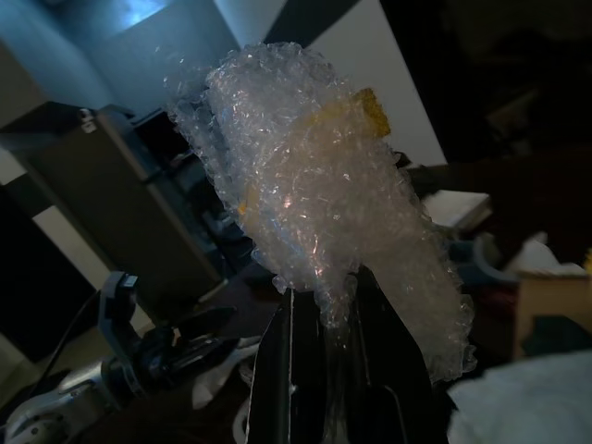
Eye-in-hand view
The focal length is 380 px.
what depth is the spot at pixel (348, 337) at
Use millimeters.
It's about 79 millimeters away.

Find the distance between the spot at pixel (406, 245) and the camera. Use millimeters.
About 111 millimeters from the camera.

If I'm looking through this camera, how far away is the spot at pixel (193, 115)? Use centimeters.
12.7 centimeters.

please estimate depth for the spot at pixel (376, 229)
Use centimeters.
Roughly 10.3 centimeters.

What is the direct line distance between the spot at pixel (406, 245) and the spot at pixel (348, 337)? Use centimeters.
4.2 centimeters

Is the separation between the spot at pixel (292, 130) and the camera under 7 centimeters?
no

